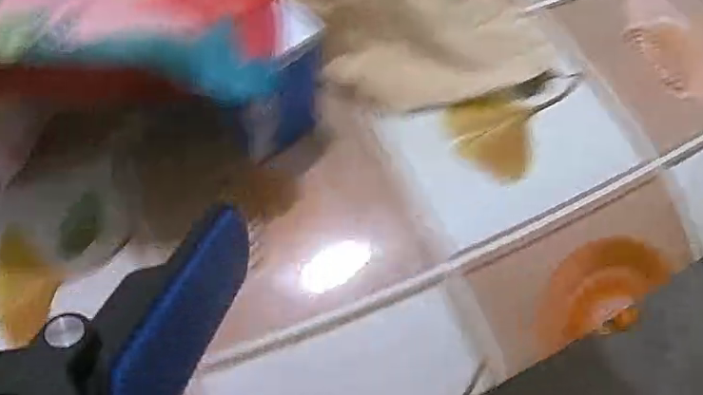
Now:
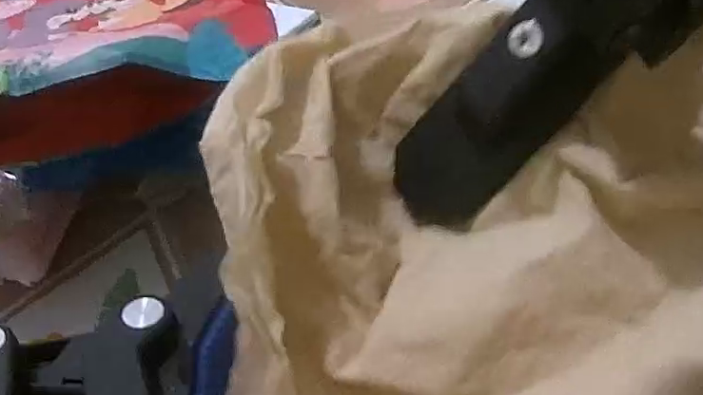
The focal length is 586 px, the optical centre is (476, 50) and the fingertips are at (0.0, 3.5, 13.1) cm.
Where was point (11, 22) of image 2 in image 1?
out of view
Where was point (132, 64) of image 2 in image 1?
[144, 71]
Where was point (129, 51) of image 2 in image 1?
[144, 55]
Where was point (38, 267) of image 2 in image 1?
[12, 167]
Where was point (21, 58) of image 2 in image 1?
[40, 17]
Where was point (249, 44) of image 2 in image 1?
[255, 54]
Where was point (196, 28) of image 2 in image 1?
[209, 28]
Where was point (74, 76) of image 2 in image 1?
[87, 65]
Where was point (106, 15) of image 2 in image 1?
out of view
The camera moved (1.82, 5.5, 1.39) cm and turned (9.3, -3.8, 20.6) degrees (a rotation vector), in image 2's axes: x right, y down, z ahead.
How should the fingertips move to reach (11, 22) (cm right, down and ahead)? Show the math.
Match in image 1: out of view, so can't triangulate
Depth ≈ 16.3 cm
Right of the camera ≈ -16.9 cm
Down from the camera ≈ -1.0 cm
Offset = (right, down, depth) - fingertips = (-16.9, -1.0, 16.3) - (0.0, 3.5, 13.1) = (-16.9, -4.5, 3.2) cm
If I closed now, would that point be between the fingertips? no
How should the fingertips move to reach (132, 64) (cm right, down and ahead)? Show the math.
Match in image 1: (144, 71)
Lens distortion: noticeable, but triangulation still works here
With the camera's turn undone = (144, 71) rotated by (-9.3, 3.8, -20.6) degrees = (228, 273)
Parallax in y = 273 - 64 = 209 px
Pixels from centre = 273 - 50 = 223 px
Depth = (focal length * move down - pixels from centre * move ahead) / parallax = (586 * 5.5 - 223 * 1.39) / 209 = (3223 - 309.97) / 209 = 2913.03 / 209 = 13.9 cm
Right of the camera ≈ -9.3 cm
Down from the camera ≈ 0.4 cm
Offset = (right, down, depth) - fingertips = (-9.3, 0.4, 13.9) - (0.0, 3.5, 13.1) = (-9.3, -3.1, 0.8) cm
If I closed now, would that point be between the fingertips? no
